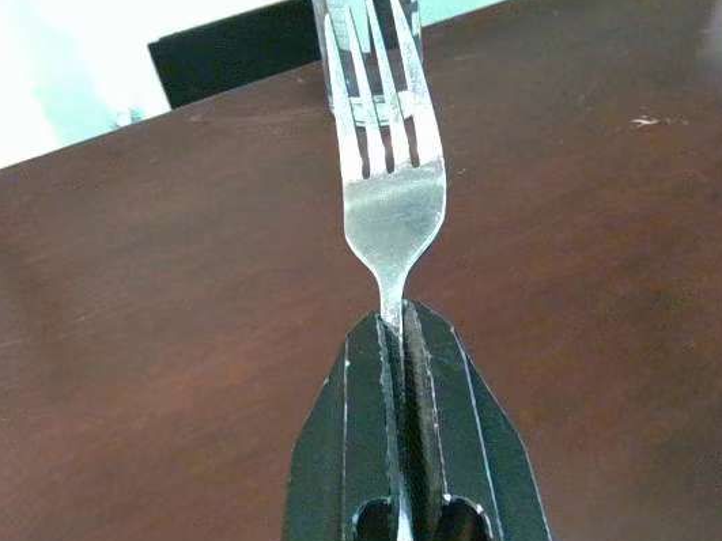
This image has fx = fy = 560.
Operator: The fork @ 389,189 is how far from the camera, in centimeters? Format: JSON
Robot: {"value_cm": 13}
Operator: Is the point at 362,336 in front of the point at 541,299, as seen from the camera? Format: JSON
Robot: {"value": true}
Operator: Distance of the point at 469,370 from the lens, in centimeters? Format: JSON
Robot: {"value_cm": 9}
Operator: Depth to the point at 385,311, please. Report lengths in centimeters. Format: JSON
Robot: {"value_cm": 11}
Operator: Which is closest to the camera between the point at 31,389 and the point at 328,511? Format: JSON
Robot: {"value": "point at 328,511"}
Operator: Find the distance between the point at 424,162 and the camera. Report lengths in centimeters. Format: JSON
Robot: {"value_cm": 14}
